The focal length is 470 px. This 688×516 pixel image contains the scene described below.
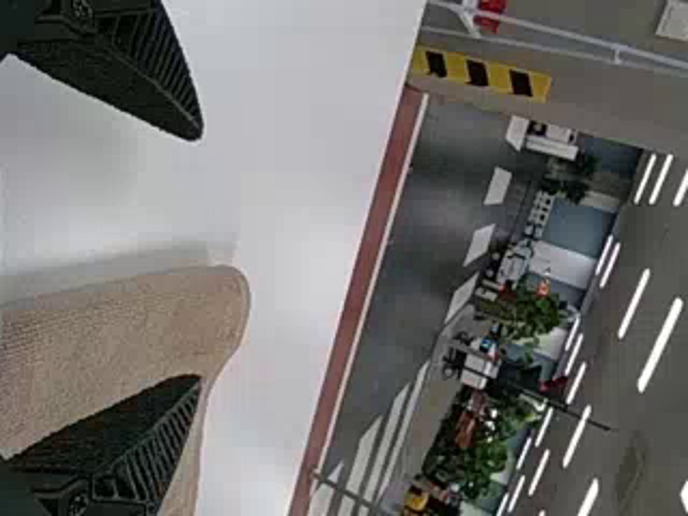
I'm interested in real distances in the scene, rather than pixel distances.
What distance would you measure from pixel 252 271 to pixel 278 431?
240 mm

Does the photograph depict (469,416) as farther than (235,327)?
Yes

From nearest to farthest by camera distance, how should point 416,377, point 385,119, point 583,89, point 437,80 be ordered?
point 385,119, point 583,89, point 437,80, point 416,377

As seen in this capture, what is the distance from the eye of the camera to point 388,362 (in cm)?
453.1

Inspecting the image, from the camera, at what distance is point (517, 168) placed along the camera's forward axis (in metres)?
8.149

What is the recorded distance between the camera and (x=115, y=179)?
0.246 m

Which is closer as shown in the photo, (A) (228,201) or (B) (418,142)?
(A) (228,201)

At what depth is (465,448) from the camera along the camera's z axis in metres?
9.911

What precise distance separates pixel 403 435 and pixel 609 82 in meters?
5.702

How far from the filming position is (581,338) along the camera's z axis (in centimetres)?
1106.4

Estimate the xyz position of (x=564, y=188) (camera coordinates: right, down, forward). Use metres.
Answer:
(6.175, -1.960, 12.493)

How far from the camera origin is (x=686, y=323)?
479.5 centimetres

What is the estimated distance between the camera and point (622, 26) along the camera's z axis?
1.649 m

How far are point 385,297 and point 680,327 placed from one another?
368.2 cm

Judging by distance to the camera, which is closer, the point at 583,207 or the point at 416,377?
the point at 416,377

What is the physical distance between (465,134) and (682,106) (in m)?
2.727

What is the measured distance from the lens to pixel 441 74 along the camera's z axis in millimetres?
1997

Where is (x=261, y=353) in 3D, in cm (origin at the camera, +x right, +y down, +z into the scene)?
(-7.5, 8.9, 44.0)

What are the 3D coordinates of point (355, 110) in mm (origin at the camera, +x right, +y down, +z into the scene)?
(12, -138, 435)

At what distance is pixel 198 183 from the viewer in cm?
29.7

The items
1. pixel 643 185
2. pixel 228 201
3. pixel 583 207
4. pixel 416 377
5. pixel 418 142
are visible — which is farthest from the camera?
pixel 583 207

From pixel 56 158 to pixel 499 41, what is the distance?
190.4cm

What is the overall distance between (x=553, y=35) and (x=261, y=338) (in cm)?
182.6
